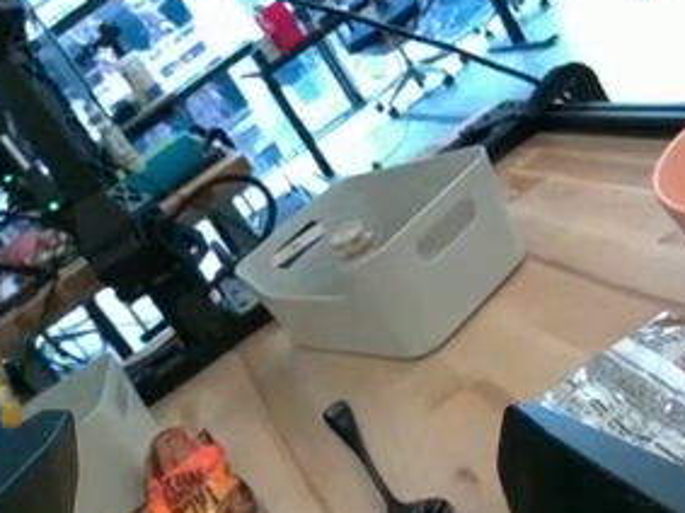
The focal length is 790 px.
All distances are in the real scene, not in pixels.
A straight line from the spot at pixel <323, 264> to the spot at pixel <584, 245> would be 9.0 inches long.
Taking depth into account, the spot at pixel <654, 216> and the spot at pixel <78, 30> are 144.4 inches apart.
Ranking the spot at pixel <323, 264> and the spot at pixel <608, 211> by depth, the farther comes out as the spot at pixel <323, 264>.
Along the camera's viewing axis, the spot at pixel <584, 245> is 21.4 inches out.
